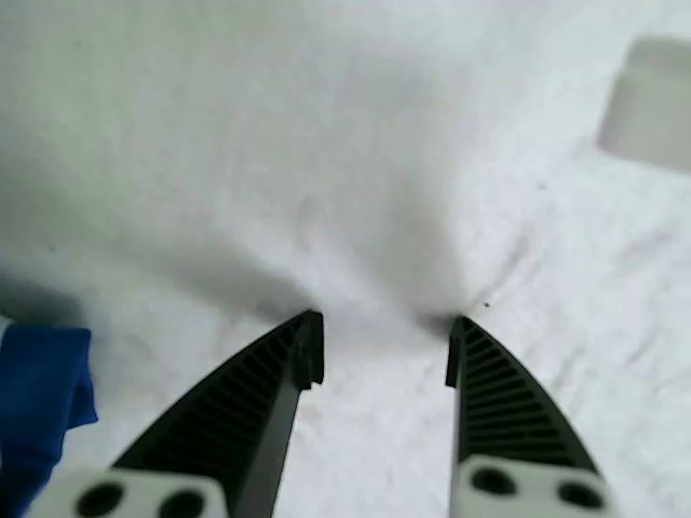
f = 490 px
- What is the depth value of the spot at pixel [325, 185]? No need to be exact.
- From the lens, the spot at pixel [325, 185] is about 4in away.
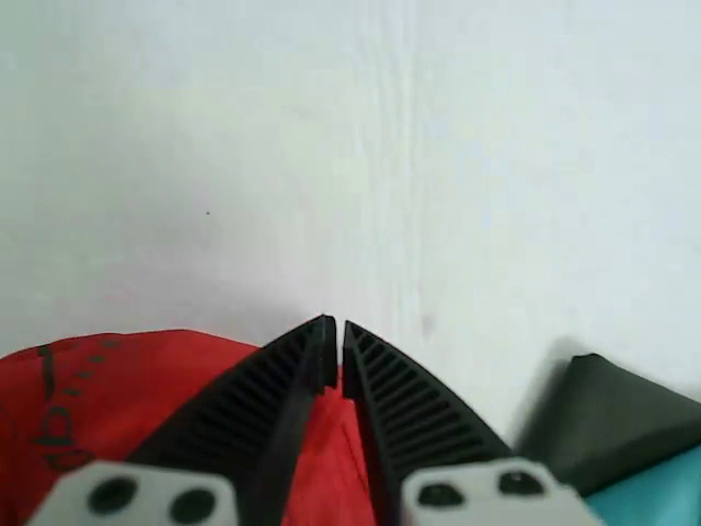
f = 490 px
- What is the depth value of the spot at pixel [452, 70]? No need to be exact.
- From the lens, the spot at pixel [452, 70] is about 8in away.
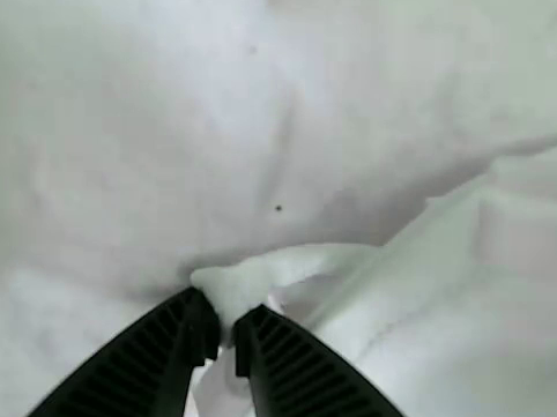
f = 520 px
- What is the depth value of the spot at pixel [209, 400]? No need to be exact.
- From the lens, the spot at pixel [209, 400] is about 5in away.
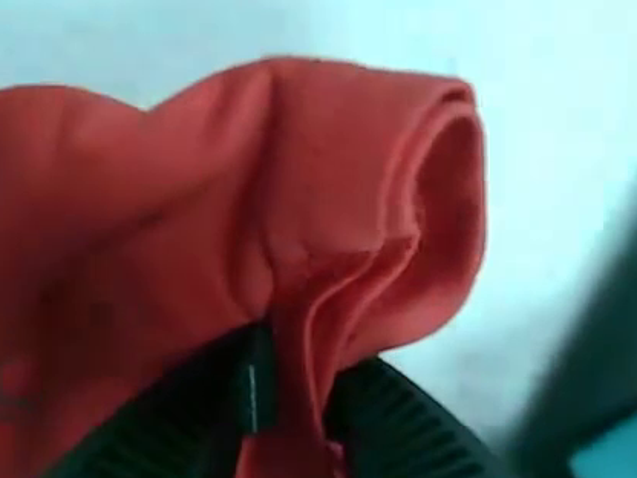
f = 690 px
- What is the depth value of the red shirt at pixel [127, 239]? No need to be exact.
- From the lens, the red shirt at pixel [127, 239] is about 5in away.
